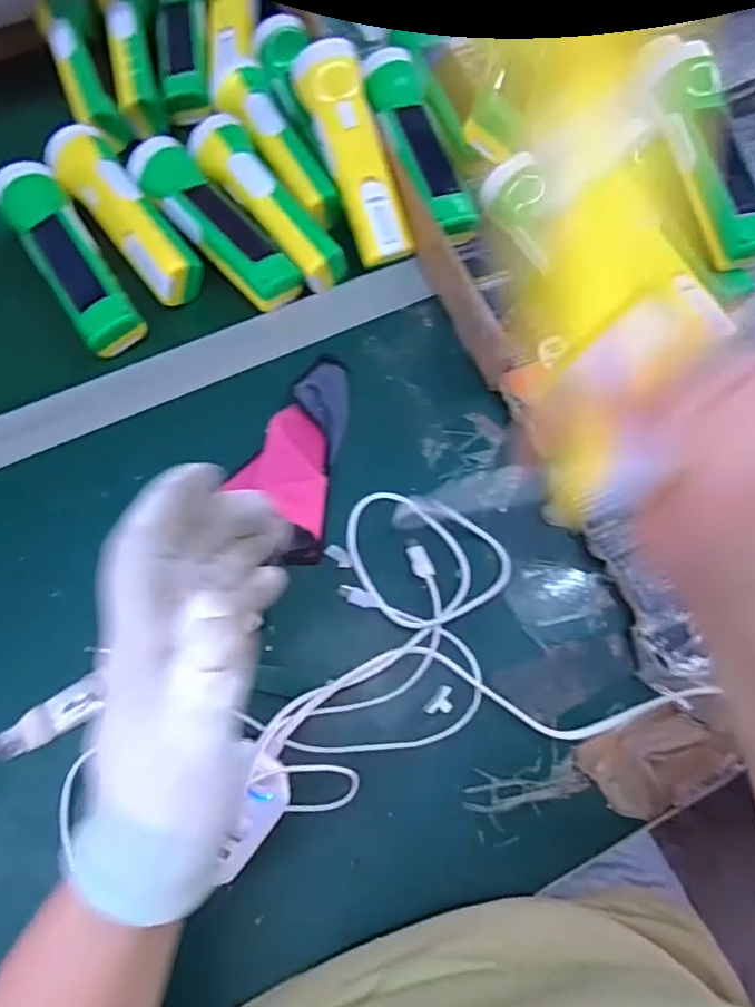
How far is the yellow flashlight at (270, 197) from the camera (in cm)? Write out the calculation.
Edge pixels: (202, 121), (336, 285)
Real span ≈ 17.3 cm
Apparent span = √((336 - 202)² + (285 - 121)²) = 212 px
Focal length ≈ 630 px
Depth = focal length × real span / apparent span = 630 × 17.3 / 212 = 51.4 cm
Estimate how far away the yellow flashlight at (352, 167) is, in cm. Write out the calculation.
Edge pixels: (317, 39), (384, 264)
Real span ≈ 18.7 cm
Apparent span = √((384 - 317)² + (264 - 39)²) = 235 px
Depth = focal length × real span / apparent span = 630 × 18.7 / 235 = 50.1 cm
